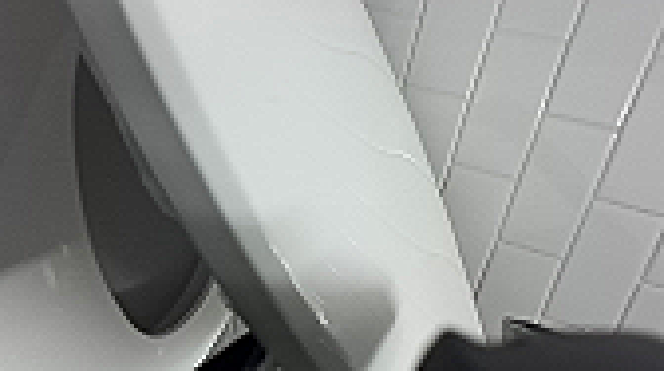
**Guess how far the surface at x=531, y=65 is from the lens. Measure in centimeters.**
38.6 cm

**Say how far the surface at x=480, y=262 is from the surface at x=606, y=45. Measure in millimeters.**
272 mm

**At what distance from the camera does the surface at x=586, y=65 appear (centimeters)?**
37.1 cm

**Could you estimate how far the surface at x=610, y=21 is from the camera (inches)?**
14.1 in

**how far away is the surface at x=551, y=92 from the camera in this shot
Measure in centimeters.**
38.6 cm

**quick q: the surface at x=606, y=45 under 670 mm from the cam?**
Yep

